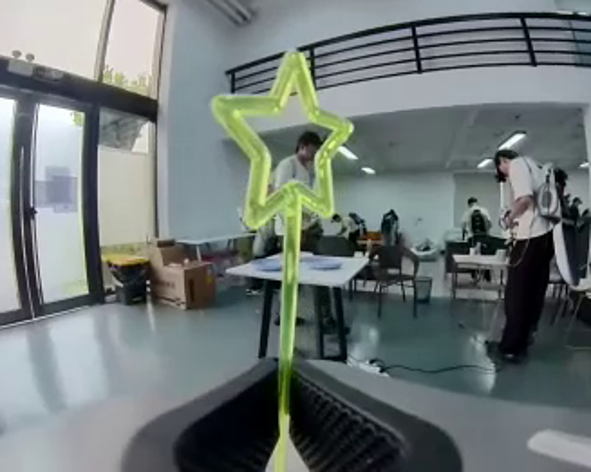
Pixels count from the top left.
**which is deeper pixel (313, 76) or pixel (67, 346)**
pixel (313, 76)

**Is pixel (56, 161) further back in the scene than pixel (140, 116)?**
no

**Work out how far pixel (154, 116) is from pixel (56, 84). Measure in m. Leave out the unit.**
1.37

